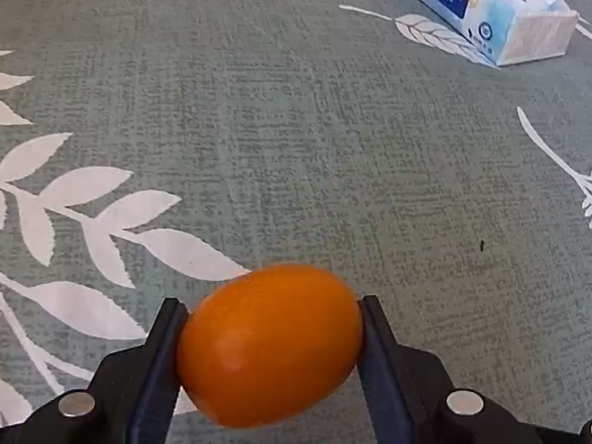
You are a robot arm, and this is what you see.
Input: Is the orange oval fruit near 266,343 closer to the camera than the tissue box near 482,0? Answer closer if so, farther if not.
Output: closer
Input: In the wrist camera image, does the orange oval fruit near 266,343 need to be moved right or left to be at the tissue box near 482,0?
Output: right
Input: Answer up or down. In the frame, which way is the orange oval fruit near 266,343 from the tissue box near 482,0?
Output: down
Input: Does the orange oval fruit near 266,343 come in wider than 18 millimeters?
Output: yep
